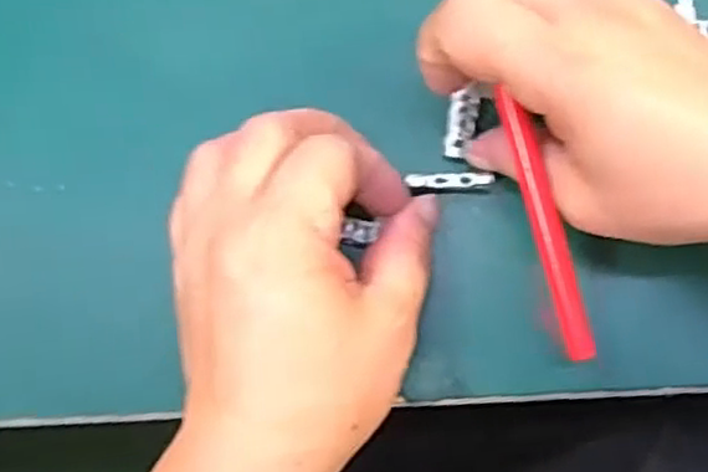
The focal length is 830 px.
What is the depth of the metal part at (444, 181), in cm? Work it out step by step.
Endpoints: (404, 184), (496, 180)
Real size ≈ 3.2 cm
Apparent size = √((496 − 404)² + (184 − 180)²) = 92 px
Distance from the camera = focal length × real size / apparent size = 830 × 3.2 / 92 = 28.9 cm
